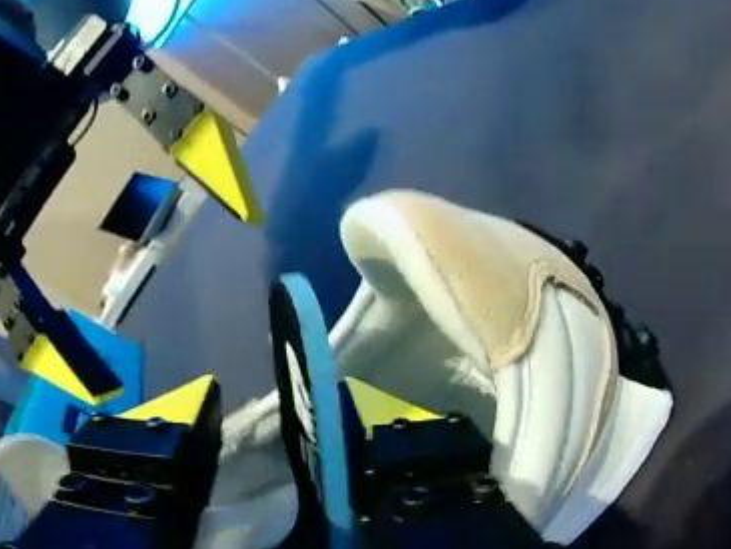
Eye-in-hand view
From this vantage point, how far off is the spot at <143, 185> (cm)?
Approximately 172.2 cm.
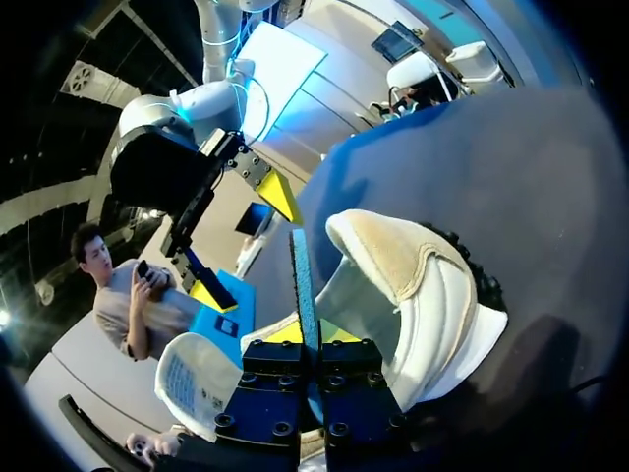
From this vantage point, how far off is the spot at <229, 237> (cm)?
Approximately 240.2 cm.
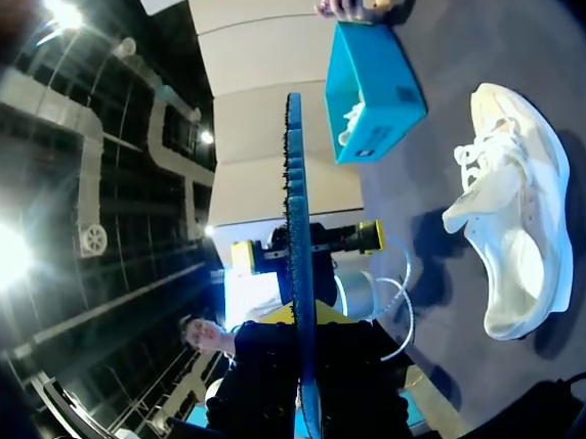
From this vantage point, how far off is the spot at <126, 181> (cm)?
Approximately 365.1 cm.
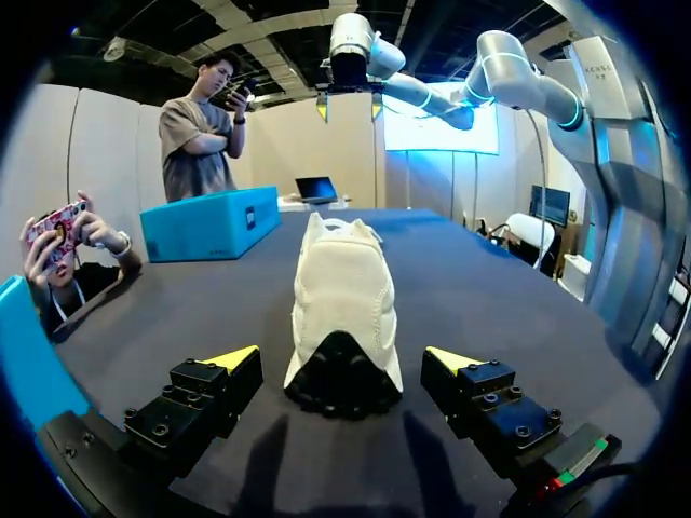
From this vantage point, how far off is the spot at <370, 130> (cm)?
Approximately 208.9 cm.
